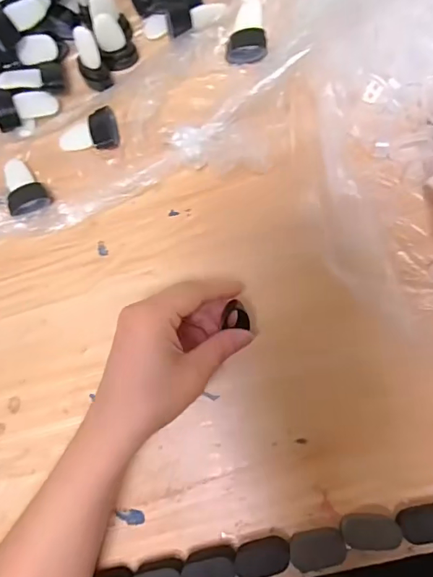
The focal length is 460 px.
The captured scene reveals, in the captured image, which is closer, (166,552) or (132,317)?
(132,317)

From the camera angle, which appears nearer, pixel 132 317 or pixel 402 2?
pixel 132 317

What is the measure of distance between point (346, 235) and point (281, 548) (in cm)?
22.4

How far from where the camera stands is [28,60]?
1.245 feet

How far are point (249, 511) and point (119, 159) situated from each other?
0.949 feet

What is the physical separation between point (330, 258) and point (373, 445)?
0.136 m

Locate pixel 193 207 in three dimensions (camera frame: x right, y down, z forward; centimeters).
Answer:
(-1.8, -6.5, 36.6)

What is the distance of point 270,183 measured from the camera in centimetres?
34.8

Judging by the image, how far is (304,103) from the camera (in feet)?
1.106

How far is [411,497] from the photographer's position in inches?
12.48

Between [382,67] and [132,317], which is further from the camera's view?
[382,67]

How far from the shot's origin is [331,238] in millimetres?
334

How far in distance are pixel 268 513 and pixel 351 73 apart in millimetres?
328

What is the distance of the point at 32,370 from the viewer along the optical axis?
35.8 centimetres

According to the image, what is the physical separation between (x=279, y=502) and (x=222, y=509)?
41 mm

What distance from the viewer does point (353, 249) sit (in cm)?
33.0

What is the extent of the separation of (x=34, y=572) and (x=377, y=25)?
17.40 inches

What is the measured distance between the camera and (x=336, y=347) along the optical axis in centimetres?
32.3

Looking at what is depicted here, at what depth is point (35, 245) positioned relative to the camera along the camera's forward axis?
37.1cm

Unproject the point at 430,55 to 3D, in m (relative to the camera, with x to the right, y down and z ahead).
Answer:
(0.163, -0.178, 0.347)

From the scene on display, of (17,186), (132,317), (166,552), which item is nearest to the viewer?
(132,317)

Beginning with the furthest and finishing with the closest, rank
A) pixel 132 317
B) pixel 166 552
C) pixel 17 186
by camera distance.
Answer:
pixel 17 186
pixel 166 552
pixel 132 317

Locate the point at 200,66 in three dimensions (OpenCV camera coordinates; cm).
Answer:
(-1.3, -18.5, 37.9)
